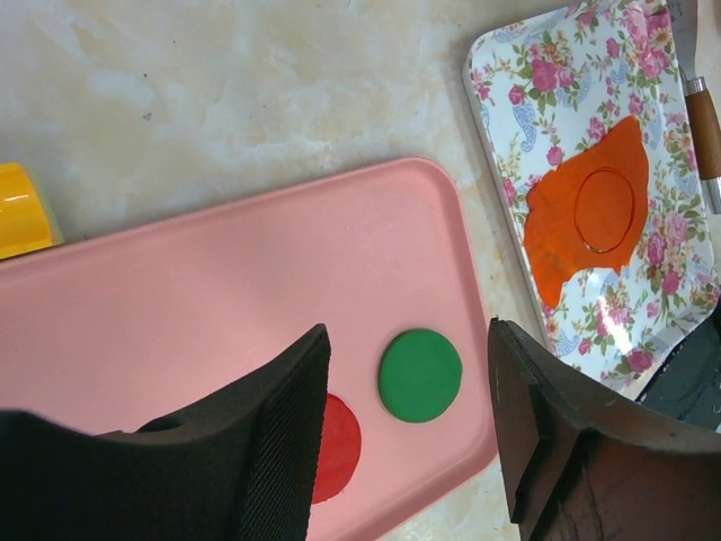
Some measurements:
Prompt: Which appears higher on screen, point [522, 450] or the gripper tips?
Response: the gripper tips

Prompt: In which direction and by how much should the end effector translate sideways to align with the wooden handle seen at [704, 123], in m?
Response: 0.253 m to the right

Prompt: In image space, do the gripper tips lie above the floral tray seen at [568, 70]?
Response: no

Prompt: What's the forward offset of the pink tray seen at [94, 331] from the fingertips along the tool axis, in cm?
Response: 4.3 cm

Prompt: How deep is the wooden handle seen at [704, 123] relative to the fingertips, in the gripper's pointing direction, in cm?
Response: 29.1 cm

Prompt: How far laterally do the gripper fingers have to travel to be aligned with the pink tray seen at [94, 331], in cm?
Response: 15.2 cm to the left

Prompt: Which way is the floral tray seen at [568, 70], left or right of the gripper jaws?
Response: right

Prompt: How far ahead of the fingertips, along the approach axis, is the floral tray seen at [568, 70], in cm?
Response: 26.6 cm

